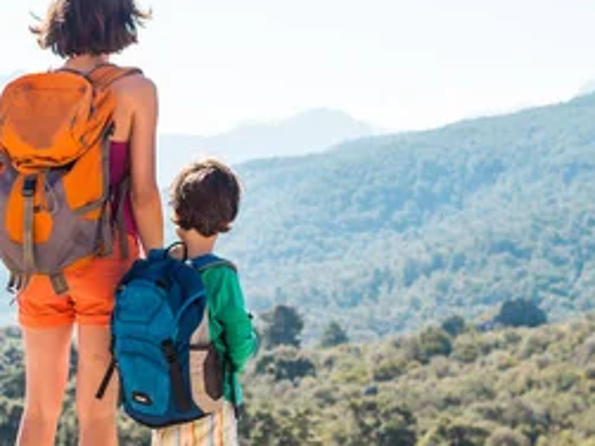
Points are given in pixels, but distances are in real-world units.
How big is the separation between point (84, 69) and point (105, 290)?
2.43ft

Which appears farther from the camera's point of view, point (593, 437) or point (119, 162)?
point (593, 437)

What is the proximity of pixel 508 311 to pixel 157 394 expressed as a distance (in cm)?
7035

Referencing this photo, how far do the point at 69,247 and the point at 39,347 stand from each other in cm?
50

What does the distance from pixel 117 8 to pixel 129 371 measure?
1.20 meters

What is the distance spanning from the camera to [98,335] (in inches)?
132

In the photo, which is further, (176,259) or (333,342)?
(333,342)

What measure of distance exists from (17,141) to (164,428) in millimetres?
1049

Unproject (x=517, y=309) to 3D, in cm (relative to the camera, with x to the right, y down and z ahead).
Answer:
(1658, 652, 7139)

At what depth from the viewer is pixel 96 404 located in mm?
3412

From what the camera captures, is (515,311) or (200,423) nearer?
(200,423)

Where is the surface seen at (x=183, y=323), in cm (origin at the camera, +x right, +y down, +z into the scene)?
(-35, 32, 308)

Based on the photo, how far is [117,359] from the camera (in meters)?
3.16

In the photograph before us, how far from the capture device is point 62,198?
313cm

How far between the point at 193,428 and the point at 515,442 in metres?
33.8

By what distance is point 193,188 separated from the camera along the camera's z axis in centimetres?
321

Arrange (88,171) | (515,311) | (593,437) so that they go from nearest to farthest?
(88,171) < (593,437) < (515,311)

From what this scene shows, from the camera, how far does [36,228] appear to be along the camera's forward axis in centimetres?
314

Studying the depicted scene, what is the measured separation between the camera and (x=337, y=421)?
36853 millimetres

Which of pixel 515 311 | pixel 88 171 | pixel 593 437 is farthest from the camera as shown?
pixel 515 311

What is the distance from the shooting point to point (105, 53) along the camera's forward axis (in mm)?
3322

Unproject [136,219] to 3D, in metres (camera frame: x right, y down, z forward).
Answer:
(-0.54, -0.01, 3.33)

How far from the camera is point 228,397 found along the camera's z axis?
326 centimetres
